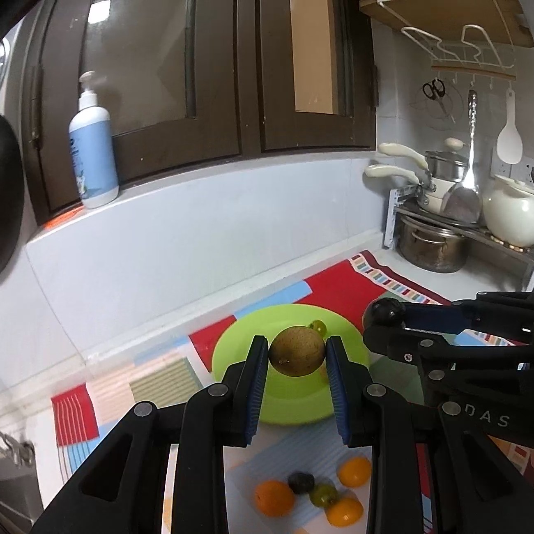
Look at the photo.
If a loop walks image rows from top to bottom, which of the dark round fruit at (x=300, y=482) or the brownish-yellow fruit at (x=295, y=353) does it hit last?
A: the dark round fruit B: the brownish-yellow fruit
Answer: A
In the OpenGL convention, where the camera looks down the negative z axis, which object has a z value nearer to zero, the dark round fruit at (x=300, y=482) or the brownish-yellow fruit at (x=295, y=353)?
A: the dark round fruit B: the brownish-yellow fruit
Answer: B
